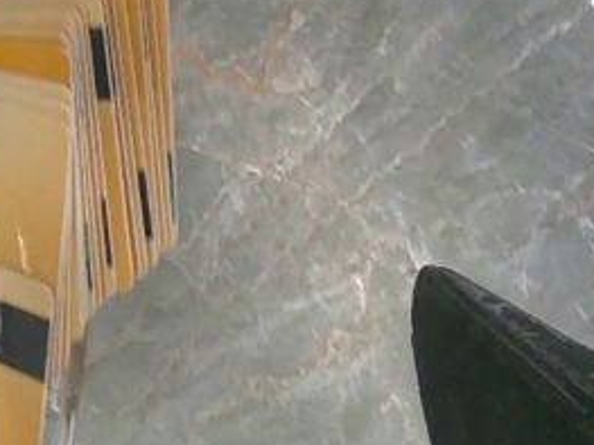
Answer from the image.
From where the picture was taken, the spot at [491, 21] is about 24.6cm away.
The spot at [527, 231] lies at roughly 26.2cm from the camera.
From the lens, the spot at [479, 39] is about 24.7cm away.
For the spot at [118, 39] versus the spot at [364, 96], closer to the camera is the spot at [118, 39].
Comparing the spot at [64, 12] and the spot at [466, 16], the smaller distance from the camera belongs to the spot at [64, 12].
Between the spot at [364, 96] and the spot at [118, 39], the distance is 8.0cm.
